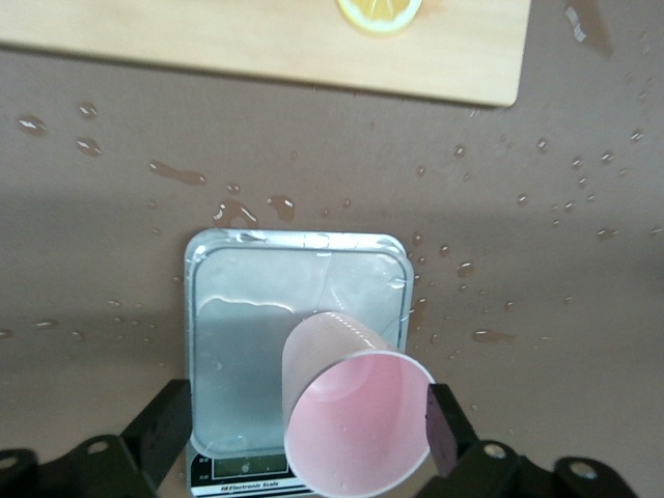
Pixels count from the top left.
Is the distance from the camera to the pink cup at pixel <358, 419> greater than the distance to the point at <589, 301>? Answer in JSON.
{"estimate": false}
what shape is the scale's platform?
it's a rectangle with rounded corners.
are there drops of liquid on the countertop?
yes, lots of them
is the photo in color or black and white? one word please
color
